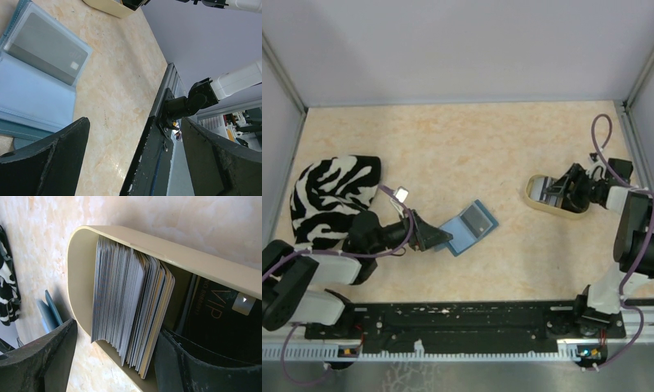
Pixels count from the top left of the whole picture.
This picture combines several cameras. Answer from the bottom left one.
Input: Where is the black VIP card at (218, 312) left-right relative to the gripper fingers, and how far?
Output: right by 0.063 m
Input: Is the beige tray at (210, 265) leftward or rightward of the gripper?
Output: right
